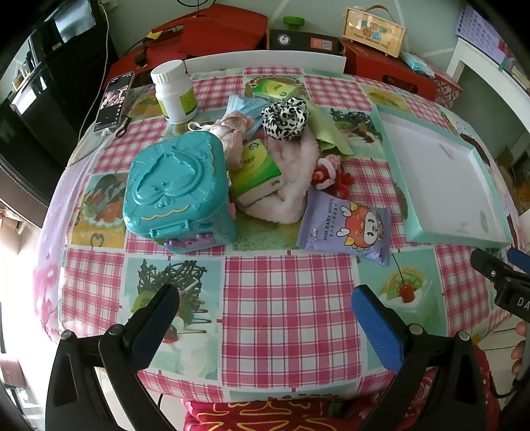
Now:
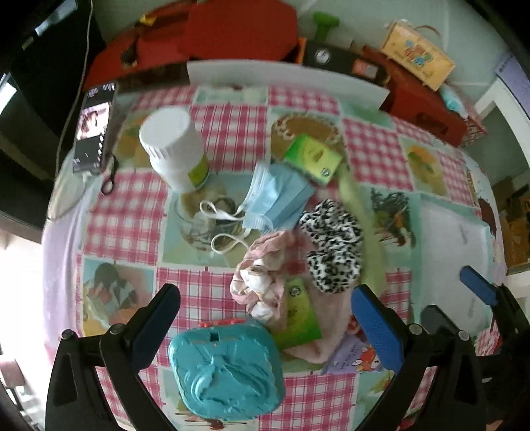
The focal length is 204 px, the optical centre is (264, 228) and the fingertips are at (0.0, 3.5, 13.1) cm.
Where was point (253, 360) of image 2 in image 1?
[197, 145]
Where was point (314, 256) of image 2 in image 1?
[267, 118]
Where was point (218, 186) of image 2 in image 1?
[203, 117]
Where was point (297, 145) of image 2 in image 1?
[261, 84]
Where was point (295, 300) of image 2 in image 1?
[254, 151]
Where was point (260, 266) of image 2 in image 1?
[222, 125]
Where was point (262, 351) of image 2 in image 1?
[206, 137]
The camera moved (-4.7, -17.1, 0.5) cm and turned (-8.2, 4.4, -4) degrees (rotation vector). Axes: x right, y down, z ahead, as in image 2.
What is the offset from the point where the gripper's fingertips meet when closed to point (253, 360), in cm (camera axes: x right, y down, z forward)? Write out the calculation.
Match in image 1: (197, 145)
Lens distortion: too large to triangulate
Depth ≈ 11.6 cm
Right of the camera ≈ -0.7 cm
Down from the camera ≈ 8.9 cm
From the fingertips = (right, down, depth) − fingertips = (-0.7, 8.9, 11.6) − (0.0, 3.5, 13.1) = (-0.7, 5.4, -1.5) cm
Between the fingers? no
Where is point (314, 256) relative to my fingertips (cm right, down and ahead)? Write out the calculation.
Match in image 1: (267, 118)
Lens distortion: too large to triangulate
Depth ≈ 17.4 cm
Right of the camera ≈ 4.4 cm
Down from the camera ≈ 2.5 cm
From the fingertips = (right, down, depth) − fingertips = (4.4, 2.5, 17.4) − (0.0, 3.5, 13.1) = (4.4, -1.0, 4.3) cm
Between the fingers? no
